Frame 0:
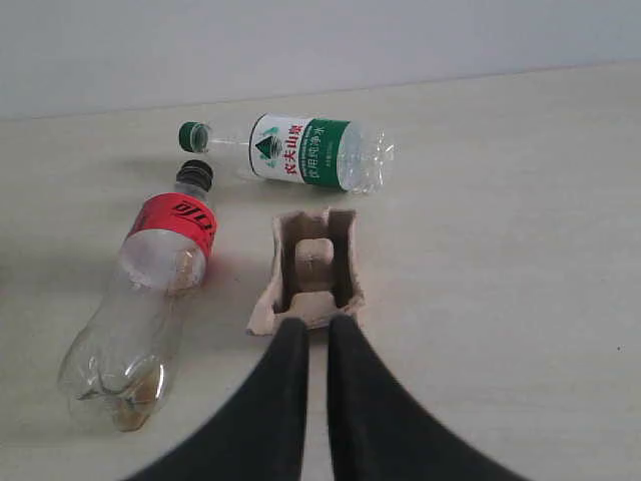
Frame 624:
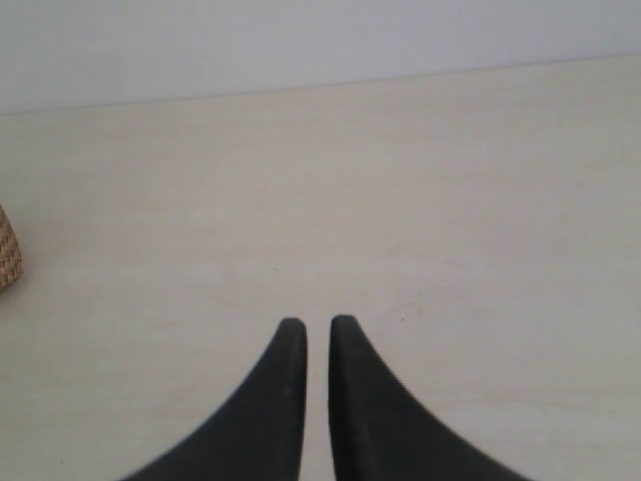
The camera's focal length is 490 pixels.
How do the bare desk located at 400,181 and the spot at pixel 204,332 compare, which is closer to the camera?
spot at pixel 204,332
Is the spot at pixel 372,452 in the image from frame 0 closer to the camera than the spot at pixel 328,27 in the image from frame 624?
Yes.
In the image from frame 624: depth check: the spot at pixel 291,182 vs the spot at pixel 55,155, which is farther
spot at pixel 55,155
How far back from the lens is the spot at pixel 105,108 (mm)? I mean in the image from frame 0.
690
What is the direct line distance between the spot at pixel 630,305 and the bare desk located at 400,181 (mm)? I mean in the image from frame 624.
209
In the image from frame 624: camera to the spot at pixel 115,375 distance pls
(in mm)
334
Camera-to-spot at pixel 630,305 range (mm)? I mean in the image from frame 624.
318
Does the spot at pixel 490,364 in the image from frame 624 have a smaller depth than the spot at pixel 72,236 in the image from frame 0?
Yes.
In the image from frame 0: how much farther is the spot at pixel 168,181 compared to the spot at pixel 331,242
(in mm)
167
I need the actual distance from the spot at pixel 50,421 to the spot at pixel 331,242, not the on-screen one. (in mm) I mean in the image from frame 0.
213
